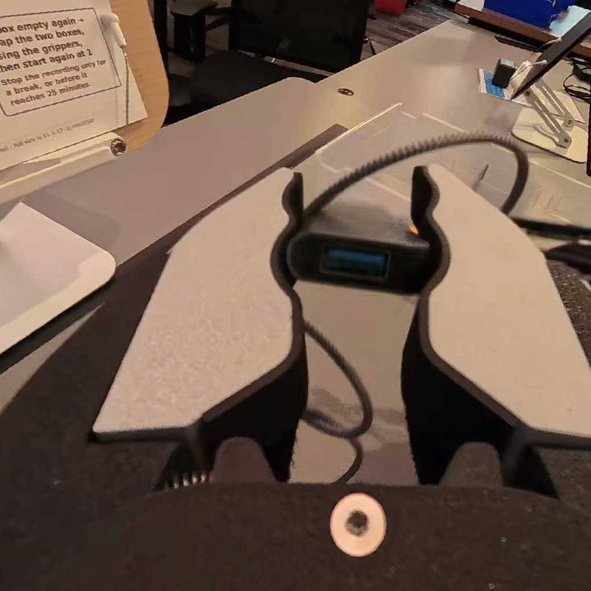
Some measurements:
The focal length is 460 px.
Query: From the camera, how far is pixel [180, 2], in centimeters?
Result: 130.8 cm
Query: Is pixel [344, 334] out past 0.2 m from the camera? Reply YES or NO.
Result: YES
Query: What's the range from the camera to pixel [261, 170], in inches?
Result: 23.0 in
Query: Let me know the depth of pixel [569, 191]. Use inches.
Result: 19.4 in
